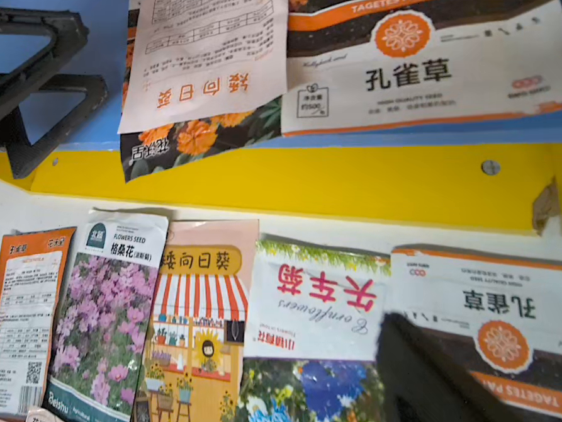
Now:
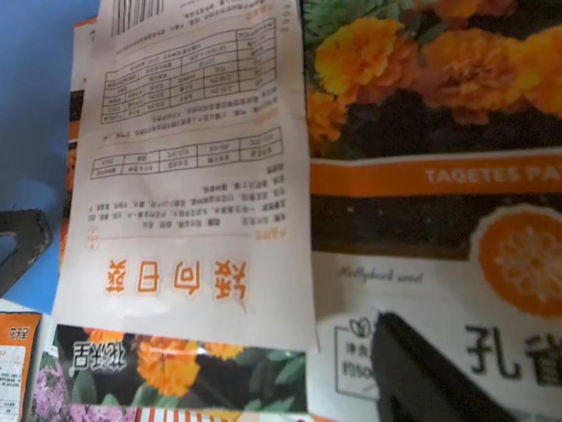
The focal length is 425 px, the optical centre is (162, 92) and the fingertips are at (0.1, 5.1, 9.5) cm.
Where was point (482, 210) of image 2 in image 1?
[378, 18]
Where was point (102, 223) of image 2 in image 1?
[153, 75]
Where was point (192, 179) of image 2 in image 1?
[216, 40]
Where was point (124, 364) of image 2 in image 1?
[167, 148]
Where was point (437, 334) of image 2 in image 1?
[351, 79]
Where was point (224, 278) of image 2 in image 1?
[235, 82]
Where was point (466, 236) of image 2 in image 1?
[369, 32]
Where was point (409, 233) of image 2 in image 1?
[341, 38]
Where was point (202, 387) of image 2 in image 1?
[219, 143]
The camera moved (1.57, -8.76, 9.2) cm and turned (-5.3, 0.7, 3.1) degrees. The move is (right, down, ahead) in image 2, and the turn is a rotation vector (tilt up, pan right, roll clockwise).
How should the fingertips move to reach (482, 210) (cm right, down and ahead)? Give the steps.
Match in image 1: (378, 18)
Lens distortion: small
Corrected for the turn = (378, 18) rotated by (5.3, -0.7, -3.1) degrees = (371, -34)
Parallax in y = -34 − 210 = -244 px
Pixels from centre = -34 − 92 = -126 px
Depth = (focal length × move down − pixels from centre × move ahead) / parallax = (425 × (-8.76) − (-126) × 9.2) / (-244) = (-3723 − (-1159.2)) / (-244) = -2563.8 / (-244) = 10.5 cm
Right of the camera ≈ 7.9 cm
Down from the camera ≈ 2.7 cm
From the fingertips = (right, down, depth) − fingertips = (7.9, 2.7, 10.5) − (0.1, 5.1, 9.5) = (7.8, -2.4, 1.0) cm
Between the fingers? no
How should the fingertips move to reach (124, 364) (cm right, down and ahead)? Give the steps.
Match in image 1: (167, 148)
Lens distortion: small
Corrected for the turn = (167, 148) rotated by (5.3, -0.7, -3.1) degrees = (164, 108)
Parallax in y = 108 − 364 = -256 px
Pixels from centre = 108 − 92 = 16 px
Depth = (focal length × move down − pixels from centre × move ahead) / parallax = (425 × (-8.76) − 16 × 9.2) / (-256) = (-3723 − 147.2) / (-256) = -3870.2 / (-256) = 15.1 cm
Right of the camera ≈ -1.4 cm
Down from the camera ≈ 9.0 cm
From the fingertips = (right, down, depth) − fingertips = (-1.4, 9.0, 15.1) − (0.1, 5.1, 9.5) = (-1.5, 3.9, 5.6) cm
Between the fingers? no
